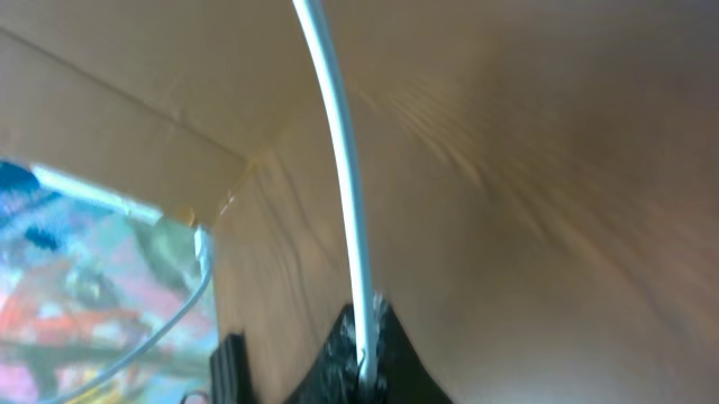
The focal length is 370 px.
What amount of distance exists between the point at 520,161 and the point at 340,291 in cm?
24.3

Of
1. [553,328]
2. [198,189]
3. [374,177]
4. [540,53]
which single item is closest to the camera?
[553,328]

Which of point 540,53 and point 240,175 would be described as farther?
point 240,175

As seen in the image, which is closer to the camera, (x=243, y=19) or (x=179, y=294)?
(x=243, y=19)

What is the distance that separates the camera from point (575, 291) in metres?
0.256

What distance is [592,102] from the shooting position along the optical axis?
30.4 centimetres

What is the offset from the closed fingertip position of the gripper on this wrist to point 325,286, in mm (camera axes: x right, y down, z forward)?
(-38, 73, 361)

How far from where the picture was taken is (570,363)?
0.241 m

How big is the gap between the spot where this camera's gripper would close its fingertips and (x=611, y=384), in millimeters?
217

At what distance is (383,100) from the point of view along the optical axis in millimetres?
534

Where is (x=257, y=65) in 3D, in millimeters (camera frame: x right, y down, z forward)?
(-190, -261, 705)

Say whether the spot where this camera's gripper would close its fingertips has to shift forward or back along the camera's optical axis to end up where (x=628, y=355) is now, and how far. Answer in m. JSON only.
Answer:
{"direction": "forward", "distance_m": 0.127}

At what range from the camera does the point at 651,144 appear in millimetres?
260

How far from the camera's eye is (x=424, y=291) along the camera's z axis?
13.70 inches

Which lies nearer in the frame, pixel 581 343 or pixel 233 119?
pixel 581 343

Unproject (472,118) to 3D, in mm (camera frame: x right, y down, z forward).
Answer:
(126, -89, 394)

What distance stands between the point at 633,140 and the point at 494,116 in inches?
5.10

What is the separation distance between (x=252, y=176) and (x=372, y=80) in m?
0.346

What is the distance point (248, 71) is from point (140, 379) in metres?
0.913

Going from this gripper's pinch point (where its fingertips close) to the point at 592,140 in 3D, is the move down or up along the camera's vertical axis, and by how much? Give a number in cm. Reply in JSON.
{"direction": "up", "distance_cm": 8.3}

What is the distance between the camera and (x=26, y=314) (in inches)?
31.57

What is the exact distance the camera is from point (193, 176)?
0.772 meters

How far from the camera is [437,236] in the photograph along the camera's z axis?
14.31 inches

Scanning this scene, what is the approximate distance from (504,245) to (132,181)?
0.724m

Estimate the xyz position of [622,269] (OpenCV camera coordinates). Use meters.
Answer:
(0.178, 0.047, 0.241)

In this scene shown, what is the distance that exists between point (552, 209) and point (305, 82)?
58.6 centimetres

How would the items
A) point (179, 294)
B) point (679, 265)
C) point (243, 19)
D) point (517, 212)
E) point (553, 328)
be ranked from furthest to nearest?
point (179, 294) > point (243, 19) > point (517, 212) > point (553, 328) > point (679, 265)
